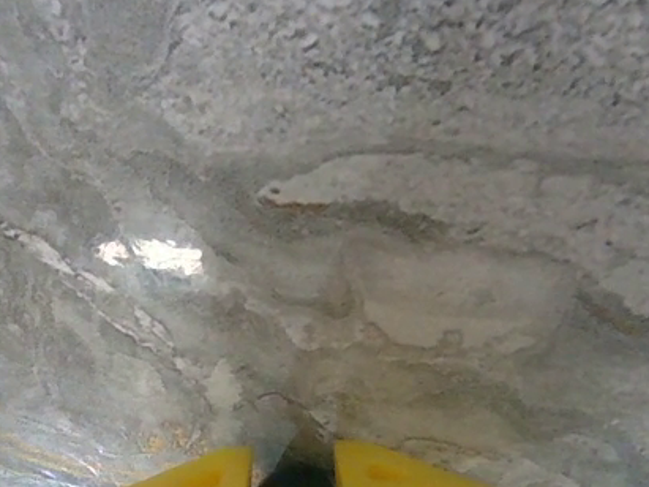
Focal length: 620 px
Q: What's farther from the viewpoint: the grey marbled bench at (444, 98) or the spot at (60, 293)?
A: The spot at (60, 293)
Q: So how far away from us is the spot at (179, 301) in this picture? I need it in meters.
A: 0.084 meters
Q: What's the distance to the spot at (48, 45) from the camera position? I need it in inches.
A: 2.7 inches
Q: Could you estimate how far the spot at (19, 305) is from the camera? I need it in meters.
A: 0.090 meters
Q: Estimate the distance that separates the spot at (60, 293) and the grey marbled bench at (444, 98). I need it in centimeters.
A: 6.0 centimeters
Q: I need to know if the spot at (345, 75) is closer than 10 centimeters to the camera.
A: Yes
